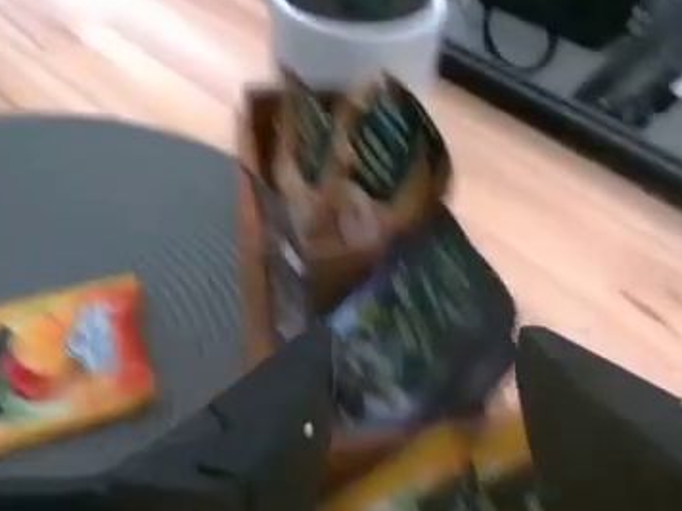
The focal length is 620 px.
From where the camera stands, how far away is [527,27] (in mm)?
2242

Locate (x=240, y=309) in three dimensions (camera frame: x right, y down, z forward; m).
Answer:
(-0.042, 0.023, 0.267)

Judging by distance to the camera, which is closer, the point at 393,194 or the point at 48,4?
the point at 393,194

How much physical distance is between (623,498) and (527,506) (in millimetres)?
86

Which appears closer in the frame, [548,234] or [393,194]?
[393,194]

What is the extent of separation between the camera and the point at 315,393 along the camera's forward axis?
3.29 inches

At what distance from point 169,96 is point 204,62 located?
1.79 inches

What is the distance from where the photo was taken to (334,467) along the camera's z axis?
0.572ft

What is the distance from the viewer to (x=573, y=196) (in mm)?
337

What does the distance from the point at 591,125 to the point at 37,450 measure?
0.320 metres

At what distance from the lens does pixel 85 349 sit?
24.3cm

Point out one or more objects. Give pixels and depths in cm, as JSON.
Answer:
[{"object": "tray", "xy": [253, 249], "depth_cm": 22.7}]

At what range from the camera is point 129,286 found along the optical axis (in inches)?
10.49

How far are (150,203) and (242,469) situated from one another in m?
0.266

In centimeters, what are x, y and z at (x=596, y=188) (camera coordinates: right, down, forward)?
(14.5, -3.8, 34.2)

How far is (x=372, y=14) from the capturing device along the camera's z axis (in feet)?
1.038

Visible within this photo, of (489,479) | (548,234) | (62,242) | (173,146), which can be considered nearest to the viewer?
(489,479)

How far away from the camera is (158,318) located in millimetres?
260
